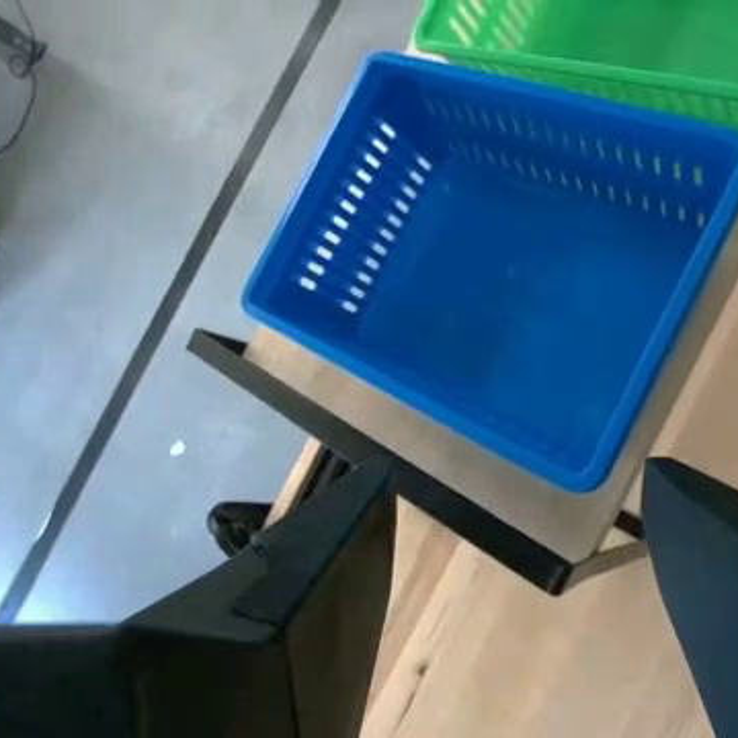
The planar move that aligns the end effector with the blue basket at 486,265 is 0.004 metres to the left and 0.005 metres up.
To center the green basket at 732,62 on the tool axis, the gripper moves 0.092 metres to the right and 0.082 metres up.
